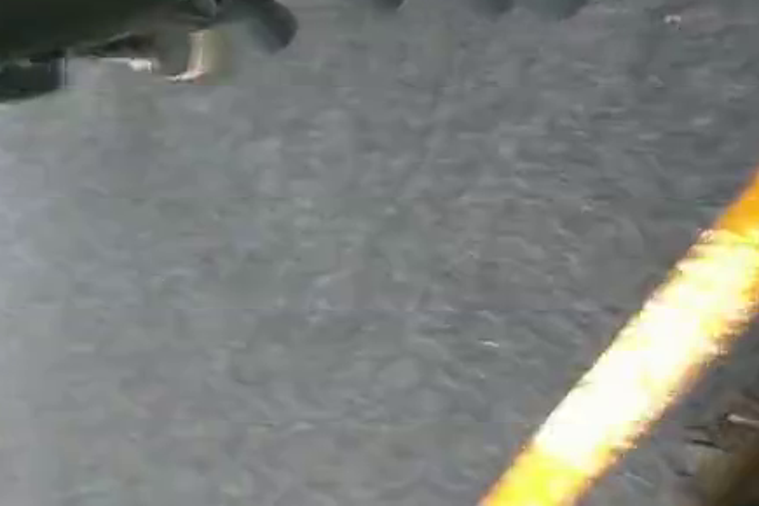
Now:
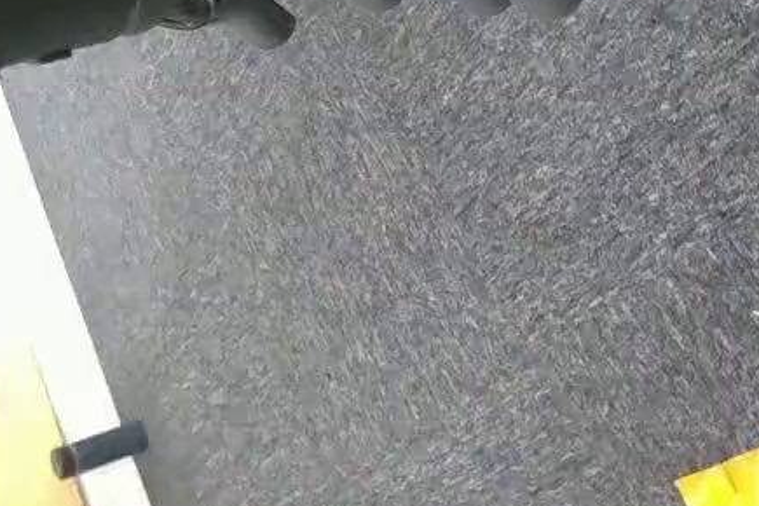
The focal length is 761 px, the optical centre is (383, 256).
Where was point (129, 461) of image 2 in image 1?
out of view
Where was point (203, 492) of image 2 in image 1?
out of view
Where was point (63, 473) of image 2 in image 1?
out of view
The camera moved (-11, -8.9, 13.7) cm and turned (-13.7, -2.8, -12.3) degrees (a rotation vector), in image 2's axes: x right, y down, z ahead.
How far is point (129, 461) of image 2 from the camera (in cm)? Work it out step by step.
Same point in image 1: out of view, so can't triangulate
Estimated depth ≈ 147.3 cm
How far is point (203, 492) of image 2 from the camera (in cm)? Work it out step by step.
Same point in image 1: out of view, so can't triangulate
Estimated depth ≈ 122.0 cm
